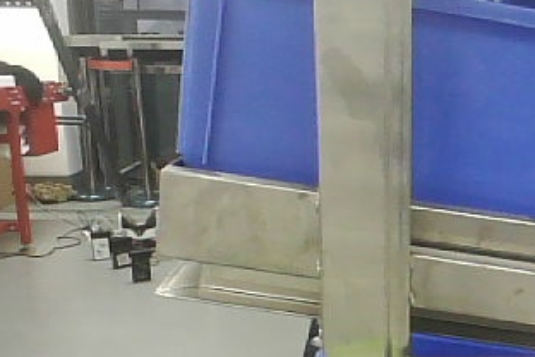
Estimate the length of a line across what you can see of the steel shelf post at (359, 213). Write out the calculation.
Actual size ≈ 6.6 cm
Endpoints: (319, 213), (410, 213)
Size in pixels = 410 − 319 = 91 px
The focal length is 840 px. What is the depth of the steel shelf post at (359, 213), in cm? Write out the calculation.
Distance = focal length × actual size ÷ size in pixels = 840 × 6.6 ÷ 91 = 60.9 cm
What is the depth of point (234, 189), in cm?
65.5
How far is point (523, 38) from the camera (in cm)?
63.8
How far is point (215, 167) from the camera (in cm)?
70.4
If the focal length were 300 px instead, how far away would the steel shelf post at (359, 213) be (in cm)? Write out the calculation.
Distance = focal length × actual size ÷ size in pixels = 300 × 6.6 ÷ 91 = 21.8 cm
